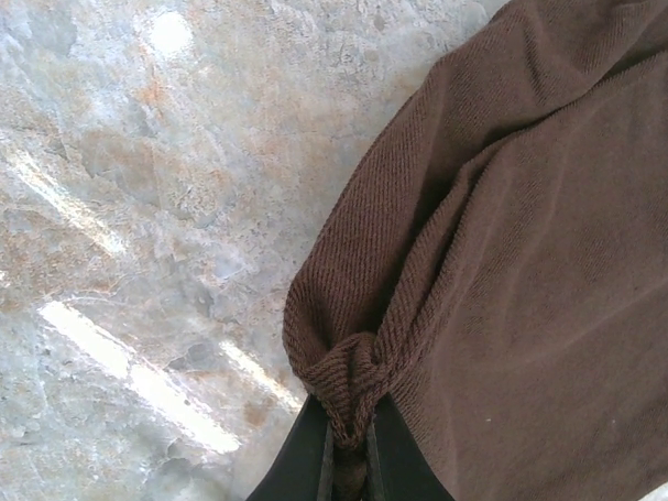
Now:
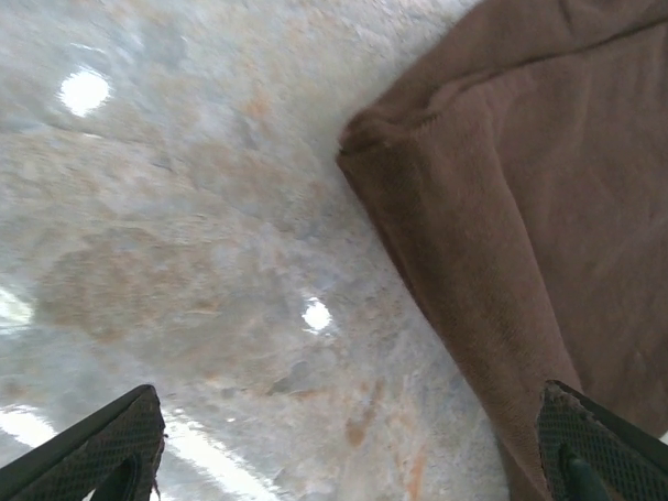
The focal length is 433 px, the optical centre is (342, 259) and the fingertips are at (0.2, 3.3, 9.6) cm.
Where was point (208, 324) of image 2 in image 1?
[103, 302]
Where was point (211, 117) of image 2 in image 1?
[105, 104]
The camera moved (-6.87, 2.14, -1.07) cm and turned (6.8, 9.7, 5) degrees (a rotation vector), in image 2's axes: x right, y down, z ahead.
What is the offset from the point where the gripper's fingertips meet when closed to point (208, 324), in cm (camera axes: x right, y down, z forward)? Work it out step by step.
In image 1: (103, 302)
Lens distortion: small
Corrected for the turn = (103, 302) rotated by (-6.8, -9.7, -5) degrees = (-3, 391)
Parallax in x = -3 - 208 = -211 px
Pixels from centre = -3 - 342 = -345 px
Depth = (focal length * move right - pixels from centre * move ahead) / parallax = (433 * (-6.87) - (-345) * (-1.07)) / (-211) = (-2974.71 - 369.15) / (-211) = -3343.86 / (-211) = 15.8 cm
Right of the camera = (x - centre x) * depth / focal length = (208 - 342) * 15.8 / 433 = -4.9 cm
Down from the camera = (y - centre y) * depth / focal length = (324 - 259) * 15.8 / 433 = 2.4 cm
From the fingertips = (right, down, depth) - fingertips = (-4.9, 2.4, 15.8) - (0.2, 3.3, 9.6) = (-5.1, -0.9, 6.2) cm
Would the fingertips close on that exact spot? no
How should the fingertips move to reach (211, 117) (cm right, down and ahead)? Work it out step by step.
In image 1: (105, 104)
Lens distortion: small
Corrected for the turn = (105, 104) rotated by (-6.8, -9.7, -5) degrees = (-2, 171)
Parallax in x = -2 - 211 = -213 px
Pixels from centre = -2 - 342 = -344 px
Depth = (focal length * move right - pixels from centre * move ahead) / parallax = (433 * (-6.87) - (-344) * (-1.07)) / (-213) = (-2974.71 - 368.08) / (-213) = -3342.79 / (-213) = 15.7 cm
Right of the camera = (x - centre x) * depth / focal length = (211 - 342) * 15.7 / 433 = -4.7 cm
Down from the camera = (y - centre y) * depth / focal length = (117 - 259) * 15.7 / 433 = -5.1 cm
From the fingertips = (right, down, depth) - fingertips = (-4.7, -5.1, 15.7) - (0.2, 3.3, 9.6) = (-4.9, -8.4, 6.1) cm
Would the fingertips close on that exact spot? no
